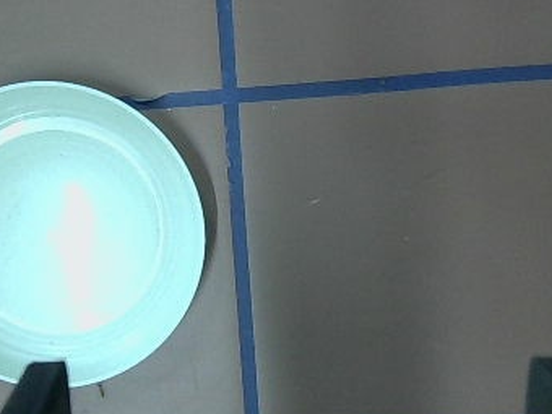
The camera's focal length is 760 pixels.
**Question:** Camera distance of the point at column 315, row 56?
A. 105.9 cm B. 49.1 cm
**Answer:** B.

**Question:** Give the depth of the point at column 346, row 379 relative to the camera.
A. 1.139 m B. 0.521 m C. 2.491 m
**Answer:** B.

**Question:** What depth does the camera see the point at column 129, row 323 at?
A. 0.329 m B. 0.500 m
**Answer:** B.

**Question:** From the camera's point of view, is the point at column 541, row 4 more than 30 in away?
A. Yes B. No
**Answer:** B.

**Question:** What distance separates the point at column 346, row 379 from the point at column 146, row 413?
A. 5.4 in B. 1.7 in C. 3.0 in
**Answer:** A.

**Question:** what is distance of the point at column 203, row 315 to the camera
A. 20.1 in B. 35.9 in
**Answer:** A.

